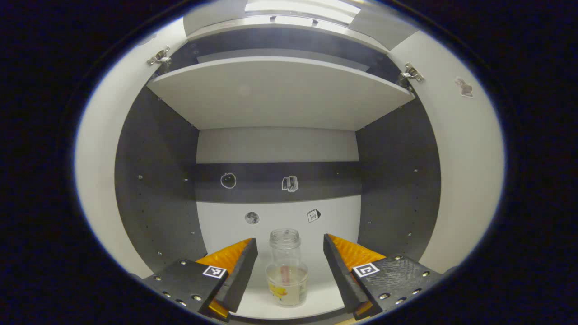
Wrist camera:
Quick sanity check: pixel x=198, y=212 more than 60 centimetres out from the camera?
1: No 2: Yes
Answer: 1: No
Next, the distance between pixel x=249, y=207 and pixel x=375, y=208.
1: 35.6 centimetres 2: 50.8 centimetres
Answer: 1: 35.6 centimetres
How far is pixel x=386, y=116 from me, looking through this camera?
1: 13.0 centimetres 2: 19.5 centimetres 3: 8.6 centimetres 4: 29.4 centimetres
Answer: 4: 29.4 centimetres
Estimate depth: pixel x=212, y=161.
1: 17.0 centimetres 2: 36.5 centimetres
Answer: 2: 36.5 centimetres
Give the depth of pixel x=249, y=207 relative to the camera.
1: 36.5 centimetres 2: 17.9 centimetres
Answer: 1: 36.5 centimetres
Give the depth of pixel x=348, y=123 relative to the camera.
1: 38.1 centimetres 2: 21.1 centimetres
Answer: 1: 38.1 centimetres
